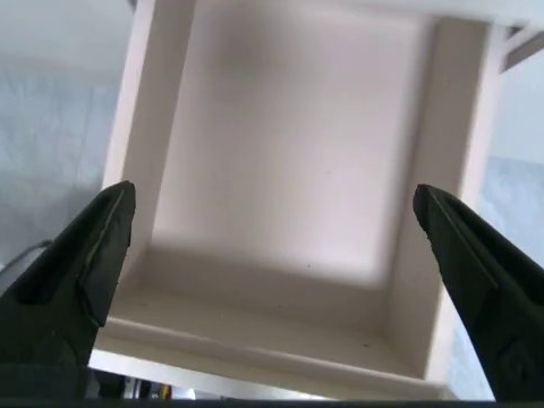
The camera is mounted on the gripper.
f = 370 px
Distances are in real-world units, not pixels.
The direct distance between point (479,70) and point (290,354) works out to 13.1 inches.
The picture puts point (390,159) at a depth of 20.0 inches.
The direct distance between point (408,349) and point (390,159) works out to 9.4 inches.
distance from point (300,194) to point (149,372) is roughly 11.5 inches
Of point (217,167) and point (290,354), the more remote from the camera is point (217,167).
